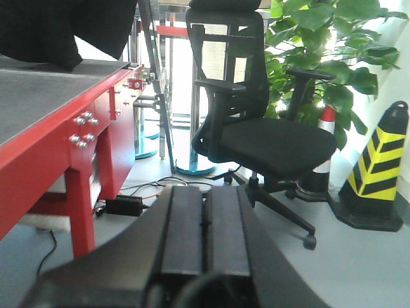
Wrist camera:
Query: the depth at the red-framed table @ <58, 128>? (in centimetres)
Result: 53
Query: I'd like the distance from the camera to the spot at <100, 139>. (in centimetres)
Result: 85
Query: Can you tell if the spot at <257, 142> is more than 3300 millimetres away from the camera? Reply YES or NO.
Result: NO.
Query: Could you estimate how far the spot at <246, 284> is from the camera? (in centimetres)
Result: 7
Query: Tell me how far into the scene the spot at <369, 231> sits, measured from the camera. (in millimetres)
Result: 1553
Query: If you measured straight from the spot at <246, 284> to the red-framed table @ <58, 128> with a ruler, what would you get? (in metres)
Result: 0.52
